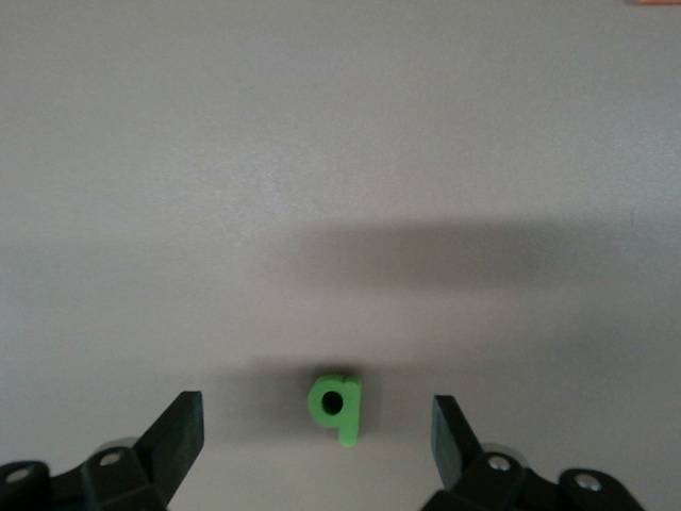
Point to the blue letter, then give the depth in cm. I don't see the blue letter anywhere in the frame.
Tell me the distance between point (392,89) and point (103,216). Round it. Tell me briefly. The direct distance between point (392,89) and point (103,216) works out to 15 cm.
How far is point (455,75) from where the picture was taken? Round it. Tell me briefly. In this image, the depth of point (455,75) is roughly 18 cm.
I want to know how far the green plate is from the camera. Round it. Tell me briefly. I can't see the green plate here.
